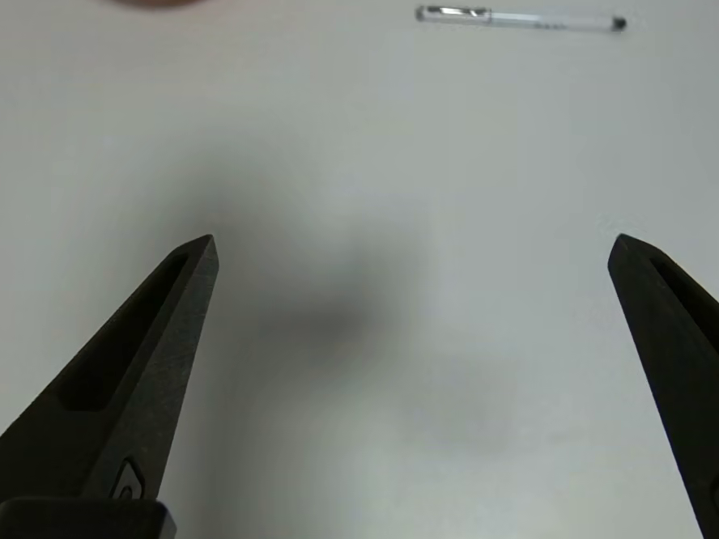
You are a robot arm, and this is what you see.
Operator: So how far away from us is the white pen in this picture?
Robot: 36.8 cm
